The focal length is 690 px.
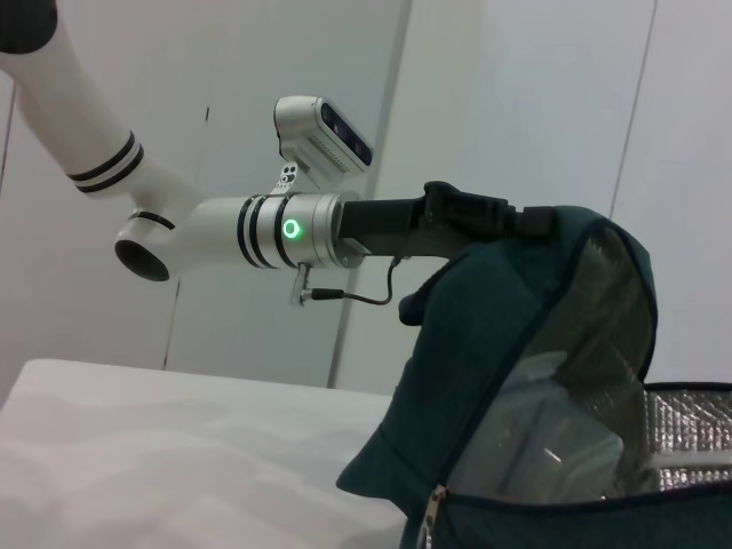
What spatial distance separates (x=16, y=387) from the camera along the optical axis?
0.631 metres

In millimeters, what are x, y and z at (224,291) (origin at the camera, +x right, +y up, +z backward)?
(-297, -29, -1383)

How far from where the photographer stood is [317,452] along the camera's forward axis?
25.65 inches

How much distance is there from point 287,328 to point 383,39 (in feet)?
1.969

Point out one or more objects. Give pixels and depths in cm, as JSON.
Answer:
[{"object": "lunch box", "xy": [549, 447], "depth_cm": 43.7}]

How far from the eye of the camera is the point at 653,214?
689 mm

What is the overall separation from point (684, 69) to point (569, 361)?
0.381 m

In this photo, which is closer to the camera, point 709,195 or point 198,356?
point 709,195

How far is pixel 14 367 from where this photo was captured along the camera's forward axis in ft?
4.386

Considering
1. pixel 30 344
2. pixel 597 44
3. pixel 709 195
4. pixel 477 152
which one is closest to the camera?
pixel 709 195

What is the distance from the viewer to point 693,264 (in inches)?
25.08

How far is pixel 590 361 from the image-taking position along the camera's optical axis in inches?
17.52

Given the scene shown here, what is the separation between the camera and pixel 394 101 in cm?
131.2

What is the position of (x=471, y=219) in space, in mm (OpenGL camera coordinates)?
(60, 35, -422)

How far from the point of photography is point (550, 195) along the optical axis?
842 mm

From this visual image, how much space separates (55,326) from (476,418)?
1173 millimetres

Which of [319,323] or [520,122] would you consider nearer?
[520,122]

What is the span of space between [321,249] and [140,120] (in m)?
0.877
